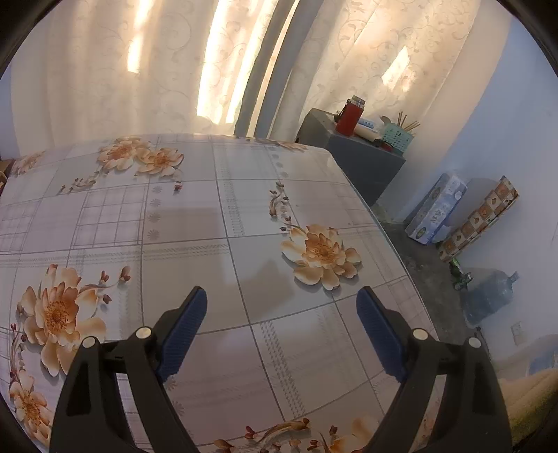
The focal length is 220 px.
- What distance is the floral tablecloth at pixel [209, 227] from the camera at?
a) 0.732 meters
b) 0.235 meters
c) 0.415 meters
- b
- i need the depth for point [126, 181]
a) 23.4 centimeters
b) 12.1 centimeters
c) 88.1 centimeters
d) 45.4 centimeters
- a
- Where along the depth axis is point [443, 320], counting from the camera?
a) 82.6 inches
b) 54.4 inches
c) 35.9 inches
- c
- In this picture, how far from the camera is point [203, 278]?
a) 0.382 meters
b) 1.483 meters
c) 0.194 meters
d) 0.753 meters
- c
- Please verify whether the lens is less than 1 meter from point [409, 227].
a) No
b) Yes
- a
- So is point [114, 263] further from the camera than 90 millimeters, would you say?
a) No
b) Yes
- b
